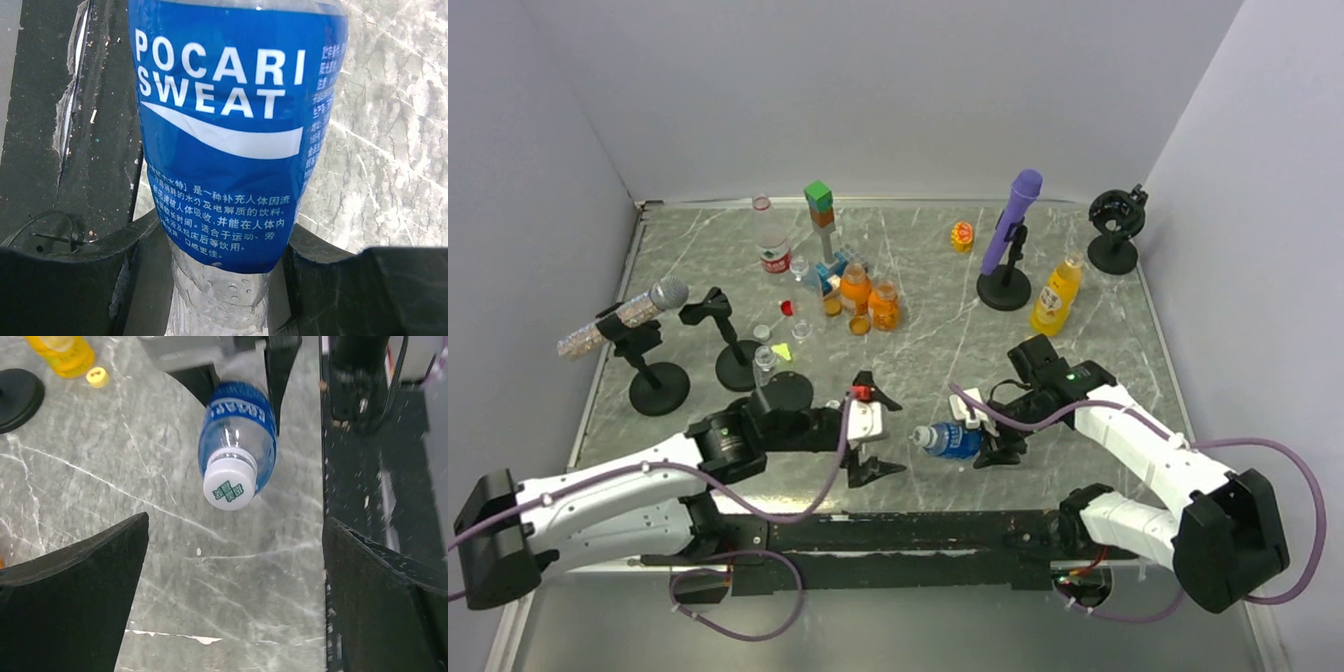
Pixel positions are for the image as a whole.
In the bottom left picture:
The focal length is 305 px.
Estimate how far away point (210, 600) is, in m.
0.310
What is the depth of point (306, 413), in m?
0.390
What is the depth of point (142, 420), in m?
0.415
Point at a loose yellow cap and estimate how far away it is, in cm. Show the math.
Pixel: (96, 375)
Edges: (90, 384), (105, 369)
Apparent size = sqrt((105 - 90)^2 + (384 - 369)^2) = 21 px
Physical size: about 3.1 cm
Distance from the camera = focal length * physical size / apparent size = 305 * 3.1 / 21 = 45.0 cm
